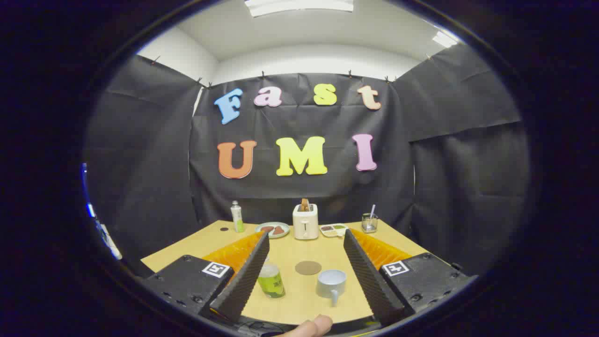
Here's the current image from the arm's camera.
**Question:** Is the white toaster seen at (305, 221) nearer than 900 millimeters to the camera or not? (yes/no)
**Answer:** Yes.

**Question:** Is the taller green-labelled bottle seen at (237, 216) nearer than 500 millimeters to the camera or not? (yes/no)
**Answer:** No.

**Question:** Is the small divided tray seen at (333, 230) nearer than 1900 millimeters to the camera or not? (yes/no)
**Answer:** Yes.

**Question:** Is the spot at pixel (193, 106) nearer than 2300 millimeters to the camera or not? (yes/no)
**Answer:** Yes.

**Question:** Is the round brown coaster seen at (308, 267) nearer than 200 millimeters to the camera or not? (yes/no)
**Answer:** No.

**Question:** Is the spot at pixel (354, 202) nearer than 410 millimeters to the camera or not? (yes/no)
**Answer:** No.

